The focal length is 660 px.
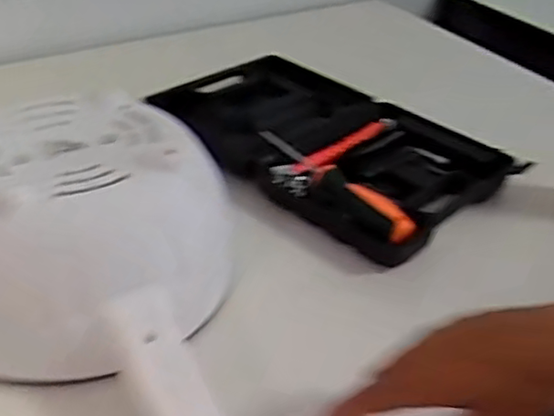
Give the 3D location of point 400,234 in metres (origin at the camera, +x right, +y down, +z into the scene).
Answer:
(0.100, 0.022, 0.535)

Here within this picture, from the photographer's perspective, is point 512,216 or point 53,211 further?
point 512,216

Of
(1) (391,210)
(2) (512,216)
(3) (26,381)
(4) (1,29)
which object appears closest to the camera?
(3) (26,381)

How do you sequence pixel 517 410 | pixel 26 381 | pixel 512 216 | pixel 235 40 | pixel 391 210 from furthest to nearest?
pixel 235 40 > pixel 512 216 > pixel 391 210 > pixel 26 381 > pixel 517 410

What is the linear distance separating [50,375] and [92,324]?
0.051 meters

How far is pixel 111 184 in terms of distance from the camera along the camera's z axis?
1.406 feet

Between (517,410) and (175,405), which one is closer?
(517,410)

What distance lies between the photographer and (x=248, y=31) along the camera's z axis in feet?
3.213

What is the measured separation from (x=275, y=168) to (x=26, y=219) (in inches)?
10.31

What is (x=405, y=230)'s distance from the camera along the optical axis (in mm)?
535

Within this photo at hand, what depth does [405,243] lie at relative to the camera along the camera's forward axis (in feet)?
1.751

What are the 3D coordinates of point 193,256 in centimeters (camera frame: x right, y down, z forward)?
(-5.7, 3.4, 44.9)

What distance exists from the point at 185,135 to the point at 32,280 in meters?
0.166

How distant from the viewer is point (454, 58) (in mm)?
829

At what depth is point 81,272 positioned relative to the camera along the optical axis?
0.408 meters

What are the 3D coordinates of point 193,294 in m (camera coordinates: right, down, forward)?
(-0.057, 0.058, 0.441)

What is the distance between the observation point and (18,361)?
0.419m

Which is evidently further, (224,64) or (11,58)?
(224,64)

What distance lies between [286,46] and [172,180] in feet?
2.433

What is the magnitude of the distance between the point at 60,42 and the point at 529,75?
591 mm

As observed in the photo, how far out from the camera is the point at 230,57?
1.041 meters

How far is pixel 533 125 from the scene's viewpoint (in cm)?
77.3
